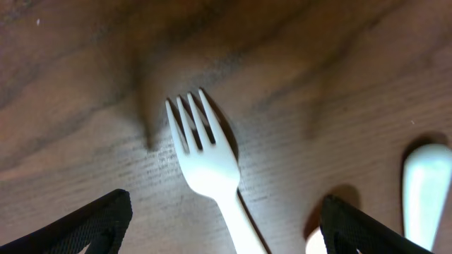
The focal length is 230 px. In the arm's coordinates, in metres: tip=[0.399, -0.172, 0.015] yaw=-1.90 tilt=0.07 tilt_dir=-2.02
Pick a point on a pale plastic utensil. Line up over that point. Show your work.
Pale plastic utensil: pixel (209, 166)
Spot straight below the gripper: (221, 186)
Offset right in the image ≈ -0.006 m
Offset up in the image ≈ 0.011 m
Image right, in the arm's axes = (cos(yaw), sin(yaw)) = (cos(-1.90), sin(-1.90)) = (-0.323, -0.946)
Image up, in the arm's axes = (-sin(yaw), cos(yaw)) = (0.946, -0.323)
Move = offset right × image right + offset up × image up = -0.006 × (-0.323, -0.946) + 0.011 × (0.946, -0.323) = (0.012, 0.002) m
New position = tip + move = (0.399, -0.172) + (0.012, 0.002) = (0.411, -0.170) m
Distance to move = √(0.012² + 0.002²) = 0.012 m
Lined up already (within 0.02 m)? 0.012 < 0.02, so yes
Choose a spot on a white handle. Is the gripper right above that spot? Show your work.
White handle: pixel (245, 236)
Spot straight below the gripper: (221, 186)
Offset right in the image ≈ 0.016 m
Offset up in the image ≈ -0.049 m
Image right, in the arm's axes = (cos(yaw), sin(yaw)) = (cos(-1.90), sin(-1.90)) = (-0.323, -0.946)
Image up, in the arm's axes = (-sin(yaw), cos(yaw)) = (0.946, -0.323)
Move = offset right × image right + offset up × image up = 0.016 × (-0.323, -0.946) + (-0.049) × (0.946, -0.323) = (-0.052, 0.001) m
New position = tip + move = (0.399, -0.172) + (-0.052, 0.001) = (0.347, -0.171) m
Distance to move = √((-0.052)² + 0.001²) = 0.052 m
Lined up (within 0.02 m)? 0.052 ≥ 0.02, so no
